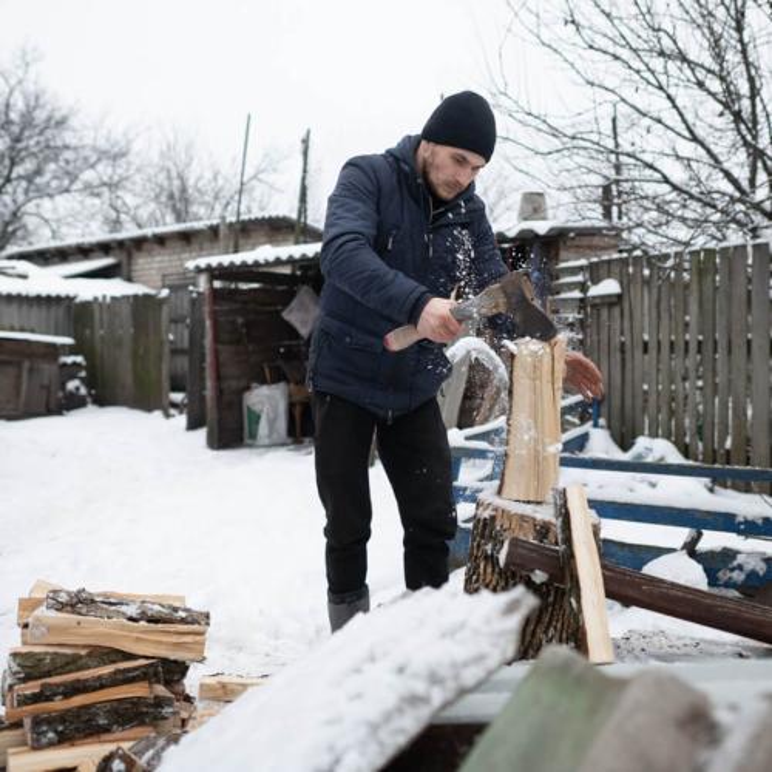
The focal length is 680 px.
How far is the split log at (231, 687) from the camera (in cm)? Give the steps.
Opposite edges: (200, 679), (262, 682)
Real span ≈ 19.7 cm
Span in pixels = sqrt((262 - 200)^2 + (682 - 679)^2) = 62 px
Depth = focal length * real span / span in pixels = 680 * 19.7 / 62 = 216.1 cm
